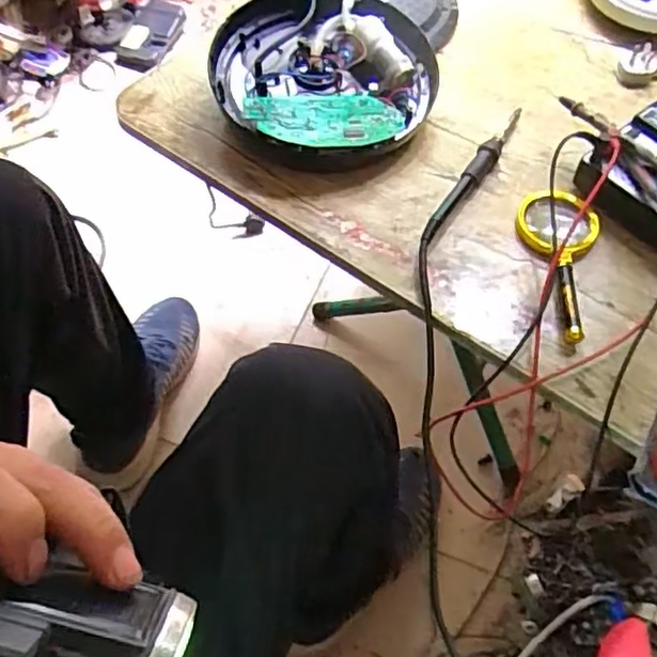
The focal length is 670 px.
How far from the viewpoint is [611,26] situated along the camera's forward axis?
738 mm

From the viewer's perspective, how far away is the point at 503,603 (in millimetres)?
883

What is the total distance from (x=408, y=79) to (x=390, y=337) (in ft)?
1.60

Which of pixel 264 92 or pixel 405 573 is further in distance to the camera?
pixel 405 573

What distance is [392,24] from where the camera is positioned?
641mm

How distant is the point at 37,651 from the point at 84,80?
1.34 meters

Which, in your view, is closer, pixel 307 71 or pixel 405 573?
pixel 307 71

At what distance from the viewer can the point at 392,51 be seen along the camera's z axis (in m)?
0.63

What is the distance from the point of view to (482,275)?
1.829ft

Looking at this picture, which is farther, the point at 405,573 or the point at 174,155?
the point at 405,573

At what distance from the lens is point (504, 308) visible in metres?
0.53

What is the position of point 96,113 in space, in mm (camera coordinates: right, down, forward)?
(-472, -442, 1341)

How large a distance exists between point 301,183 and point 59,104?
977mm

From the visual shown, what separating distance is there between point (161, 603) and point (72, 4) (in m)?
1.46

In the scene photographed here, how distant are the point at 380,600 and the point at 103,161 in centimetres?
94.8

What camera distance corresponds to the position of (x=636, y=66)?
0.68 m

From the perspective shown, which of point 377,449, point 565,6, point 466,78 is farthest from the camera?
point 565,6

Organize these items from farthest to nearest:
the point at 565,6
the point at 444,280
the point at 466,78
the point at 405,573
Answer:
the point at 405,573 > the point at 565,6 > the point at 466,78 > the point at 444,280

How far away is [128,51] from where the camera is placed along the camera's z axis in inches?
54.71

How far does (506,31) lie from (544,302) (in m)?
0.40

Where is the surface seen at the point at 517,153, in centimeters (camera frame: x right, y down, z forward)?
(18.6, -17.3, 63.6)

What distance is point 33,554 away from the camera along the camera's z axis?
10.58 inches

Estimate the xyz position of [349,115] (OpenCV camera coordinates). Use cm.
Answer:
(2.0, -19.9, 60.6)
